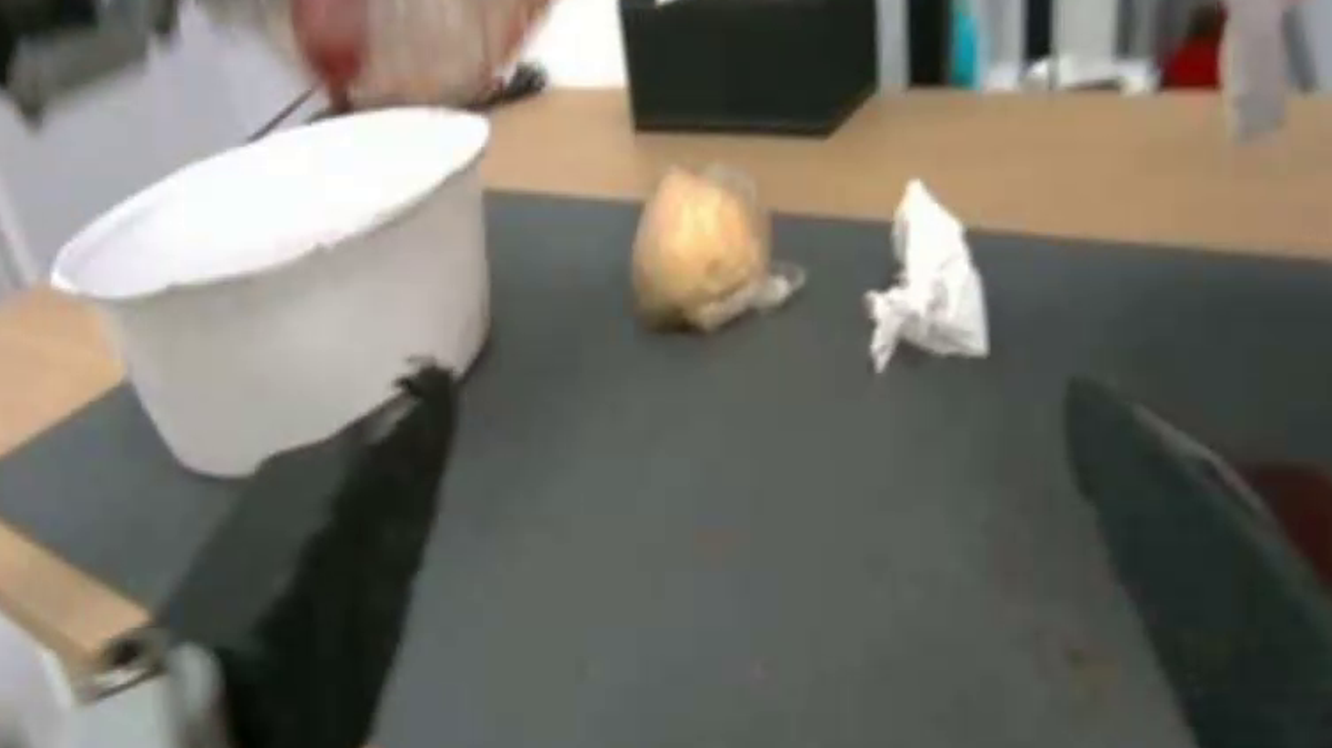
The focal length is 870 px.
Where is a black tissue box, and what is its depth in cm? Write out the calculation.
Pixel: (773, 55)
Endpoints: (628, 66), (874, 38)
Apparent size = sqrt((874 - 628)**2 + (66 - 38)**2) = 248 px
True size ~ 21.9 cm
Distance = focal length * true size / apparent size = 870 * 21.9 / 248 = 76.8 cm
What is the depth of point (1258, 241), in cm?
46.8
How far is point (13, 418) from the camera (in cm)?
54.7
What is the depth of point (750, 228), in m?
0.481
